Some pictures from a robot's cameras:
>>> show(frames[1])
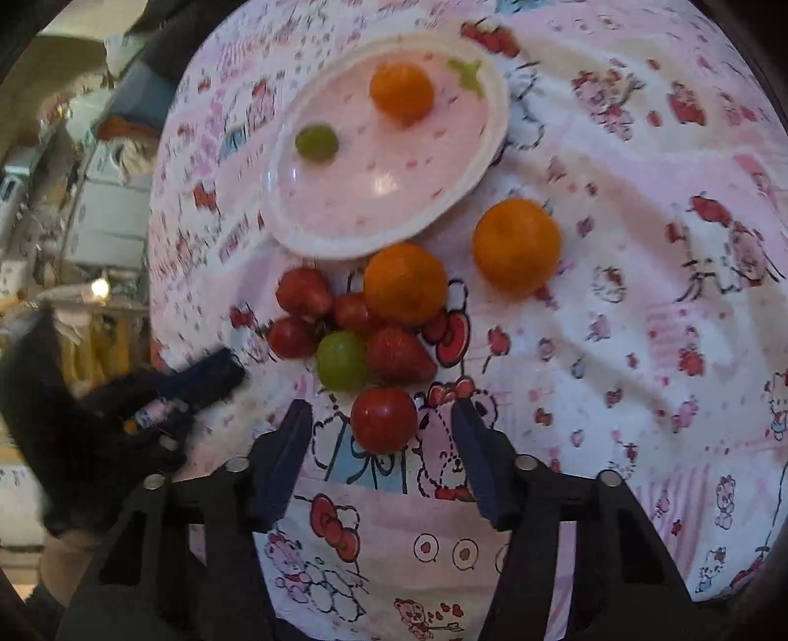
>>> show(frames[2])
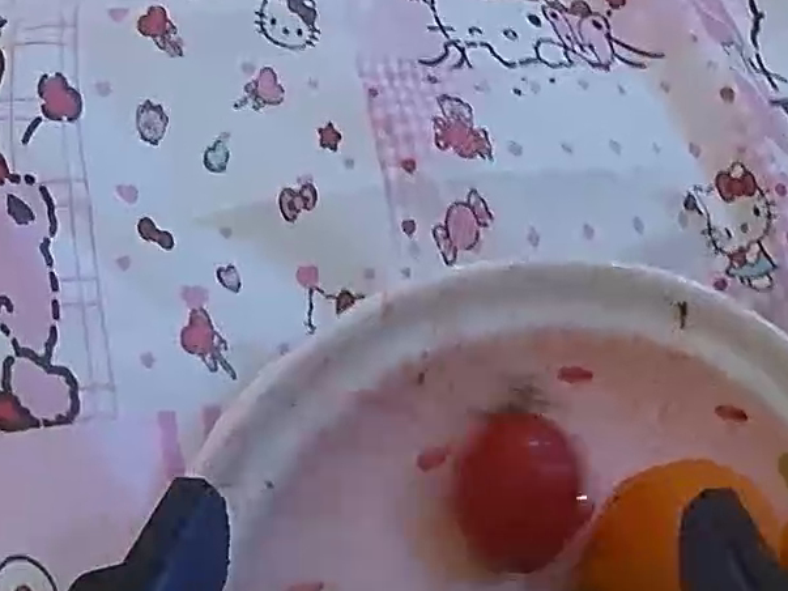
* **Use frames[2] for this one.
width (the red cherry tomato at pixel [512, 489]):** 3.1 centimetres
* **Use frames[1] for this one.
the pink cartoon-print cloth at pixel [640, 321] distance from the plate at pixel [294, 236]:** 20.6 centimetres
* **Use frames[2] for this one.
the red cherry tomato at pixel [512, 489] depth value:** 16.3 centimetres
